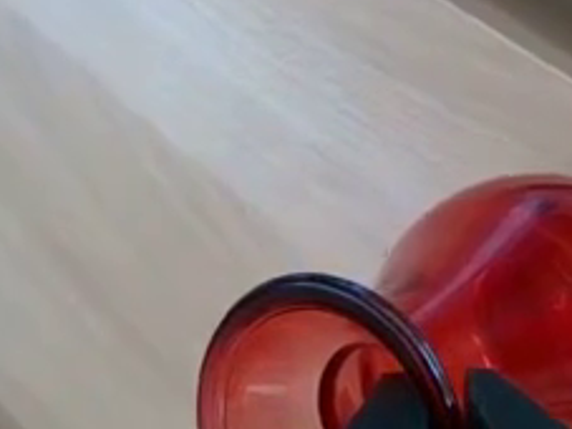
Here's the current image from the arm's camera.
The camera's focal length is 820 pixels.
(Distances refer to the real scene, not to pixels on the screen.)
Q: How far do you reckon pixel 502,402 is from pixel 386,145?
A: Approximately 13.3 cm.
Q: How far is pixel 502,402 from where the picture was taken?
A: Approximately 9.0 cm.
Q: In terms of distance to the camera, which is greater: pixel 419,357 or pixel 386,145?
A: Pixel 386,145.
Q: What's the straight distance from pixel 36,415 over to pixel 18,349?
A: Approximately 2.4 cm.
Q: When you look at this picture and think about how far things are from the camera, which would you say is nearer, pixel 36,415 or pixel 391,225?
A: Pixel 391,225.
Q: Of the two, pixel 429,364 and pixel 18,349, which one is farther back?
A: Pixel 18,349.
